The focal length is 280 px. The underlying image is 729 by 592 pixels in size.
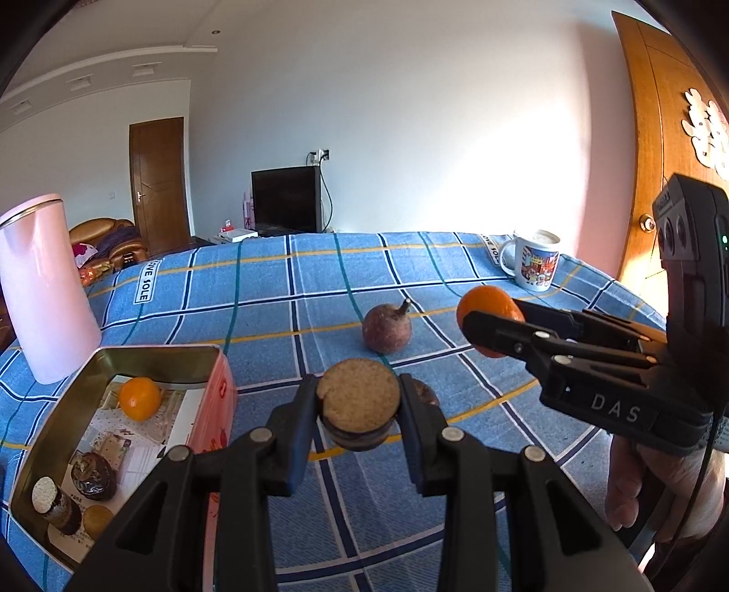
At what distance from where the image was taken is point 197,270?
366 mm

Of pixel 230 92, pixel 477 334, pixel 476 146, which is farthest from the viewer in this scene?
pixel 230 92

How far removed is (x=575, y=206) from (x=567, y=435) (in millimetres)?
1101

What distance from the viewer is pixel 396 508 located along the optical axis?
13.4 cm

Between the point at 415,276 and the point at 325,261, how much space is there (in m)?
0.143

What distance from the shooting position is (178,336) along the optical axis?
0.932ft

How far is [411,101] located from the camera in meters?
1.088

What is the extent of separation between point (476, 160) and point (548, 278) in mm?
897

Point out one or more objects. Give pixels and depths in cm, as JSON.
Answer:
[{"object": "dark fruit", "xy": [358, 400], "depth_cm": 10.6}, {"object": "cloth", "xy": [501, 437], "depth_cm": 17.7}]

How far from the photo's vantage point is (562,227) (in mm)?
889

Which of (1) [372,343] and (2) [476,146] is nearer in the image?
(1) [372,343]

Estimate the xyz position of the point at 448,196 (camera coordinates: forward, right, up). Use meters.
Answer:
(1.203, 0.436, 0.552)

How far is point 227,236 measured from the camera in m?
2.054

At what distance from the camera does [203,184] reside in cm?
303.6

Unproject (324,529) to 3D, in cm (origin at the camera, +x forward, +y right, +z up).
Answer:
(12.1, -1.8, -12.2)

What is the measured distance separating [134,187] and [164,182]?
492 millimetres

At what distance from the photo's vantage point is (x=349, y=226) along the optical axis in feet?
5.512

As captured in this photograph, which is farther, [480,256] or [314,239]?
[480,256]
